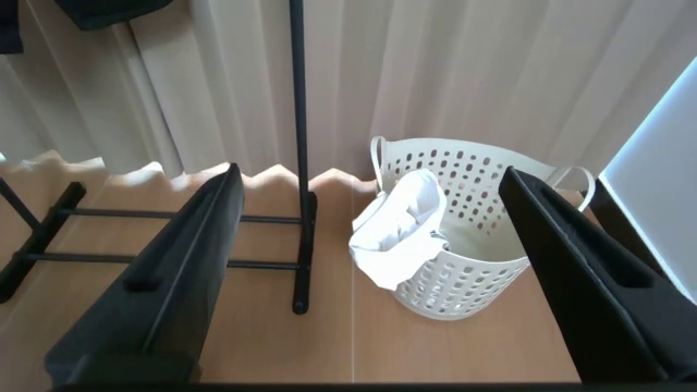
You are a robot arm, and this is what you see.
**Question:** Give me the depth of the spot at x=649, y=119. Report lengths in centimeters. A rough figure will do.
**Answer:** 95 centimeters

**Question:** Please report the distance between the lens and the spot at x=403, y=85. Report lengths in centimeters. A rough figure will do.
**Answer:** 98 centimeters

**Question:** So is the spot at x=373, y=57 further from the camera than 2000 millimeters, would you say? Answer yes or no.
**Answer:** No

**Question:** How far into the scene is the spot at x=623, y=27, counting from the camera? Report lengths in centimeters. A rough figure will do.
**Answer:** 86 centimeters

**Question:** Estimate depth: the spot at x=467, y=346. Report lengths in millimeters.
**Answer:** 826 millimeters

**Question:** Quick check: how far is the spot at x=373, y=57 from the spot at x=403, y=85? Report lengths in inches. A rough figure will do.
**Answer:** 5 inches

